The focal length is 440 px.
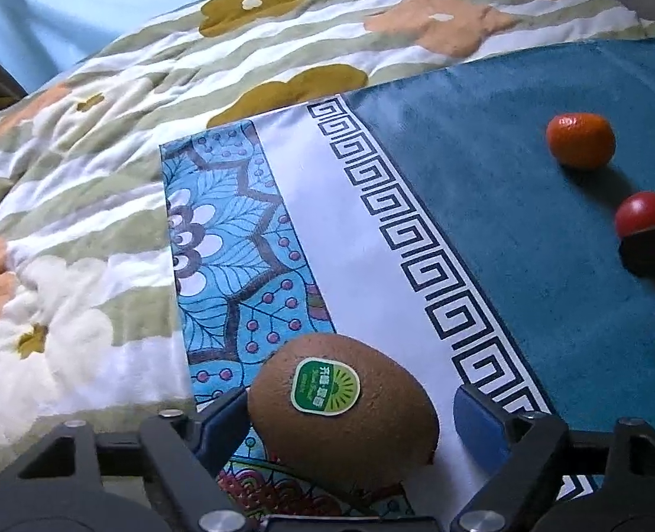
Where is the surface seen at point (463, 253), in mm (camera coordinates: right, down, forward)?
(62, -6, 195)

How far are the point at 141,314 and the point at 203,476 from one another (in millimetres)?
411

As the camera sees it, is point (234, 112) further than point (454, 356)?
Yes

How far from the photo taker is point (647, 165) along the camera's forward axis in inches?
8.26

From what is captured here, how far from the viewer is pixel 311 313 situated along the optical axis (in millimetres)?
189

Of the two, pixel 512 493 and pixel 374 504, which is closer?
pixel 512 493

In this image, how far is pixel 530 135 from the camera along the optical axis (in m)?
0.238

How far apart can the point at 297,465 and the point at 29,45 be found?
1573mm

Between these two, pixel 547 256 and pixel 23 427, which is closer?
pixel 547 256

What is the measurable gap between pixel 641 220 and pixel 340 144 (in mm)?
170

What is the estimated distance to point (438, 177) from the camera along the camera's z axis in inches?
8.94

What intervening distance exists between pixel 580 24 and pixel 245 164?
80.9 cm

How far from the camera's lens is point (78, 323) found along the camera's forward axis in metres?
0.456

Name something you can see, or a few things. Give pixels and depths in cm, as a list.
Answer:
- brown kiwi (343, 412): 11.9 cm
- blue towel (508, 193): 21.2 cm

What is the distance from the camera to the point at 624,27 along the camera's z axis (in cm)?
63.4

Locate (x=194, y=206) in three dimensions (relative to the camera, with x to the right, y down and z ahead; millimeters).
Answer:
(-76, -34, 243)

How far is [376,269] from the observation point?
19.7cm

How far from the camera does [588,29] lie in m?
0.661
